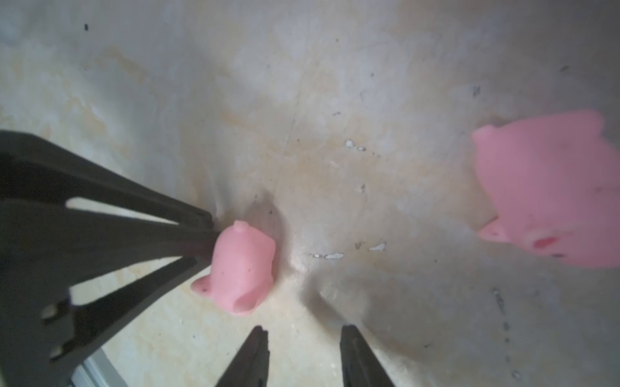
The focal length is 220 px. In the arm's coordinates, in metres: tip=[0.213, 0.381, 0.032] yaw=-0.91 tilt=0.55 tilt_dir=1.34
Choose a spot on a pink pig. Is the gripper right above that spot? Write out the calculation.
Pink pig: pixel (237, 284)
Going straight down, the gripper lands at: (329, 306)
Error right in the image ≈ -0.036 m
Error up in the image ≈ 0.015 m
Image right, in the arm's axes = (cos(yaw), sin(yaw)) = (cos(-0.91), sin(-0.91)) = (0.614, -0.790)
Image up, in the arm's axes = (-sin(yaw), cos(yaw)) = (0.790, 0.614)
Move = error right * image right + error up * image up = -0.036 * (0.614, -0.790) + 0.015 * (0.790, 0.614) = (-0.010, 0.038) m
New position = tip + move = (0.213, 0.381) + (-0.010, 0.038) = (0.203, 0.419) m
Length of the move = sqrt((-0.010)^2 + 0.038^2) = 0.039 m
Lined up (within 0.02 m)? 0.039 >= 0.02, so no
